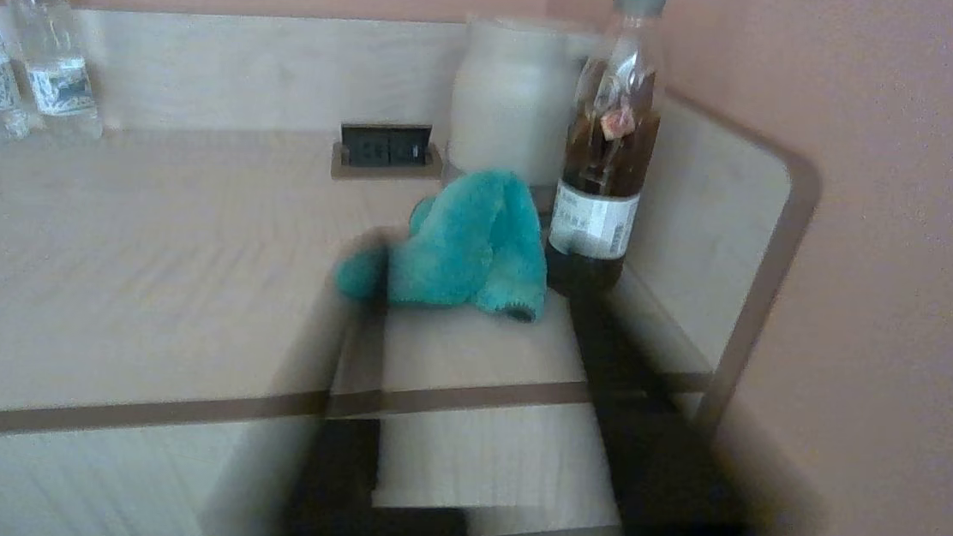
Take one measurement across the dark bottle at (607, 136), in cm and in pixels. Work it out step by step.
Actual size ≈ 5.9 cm
Edges: (569, 129), (653, 146)
Size in the image = √((653 - 569)² + (146 - 129)²) = 86 px
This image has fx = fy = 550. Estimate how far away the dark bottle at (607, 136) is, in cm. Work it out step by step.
Depth = focal length · actual size / size in the image = 550 · 5.9 / 86 = 37.7 cm
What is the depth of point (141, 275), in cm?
45.9
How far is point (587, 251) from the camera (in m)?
0.42
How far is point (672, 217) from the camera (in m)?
0.43
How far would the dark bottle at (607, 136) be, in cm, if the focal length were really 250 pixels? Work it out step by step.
Depth = focal length · actual size / size in the image = 250 · 5.9 / 86 = 17.2 cm
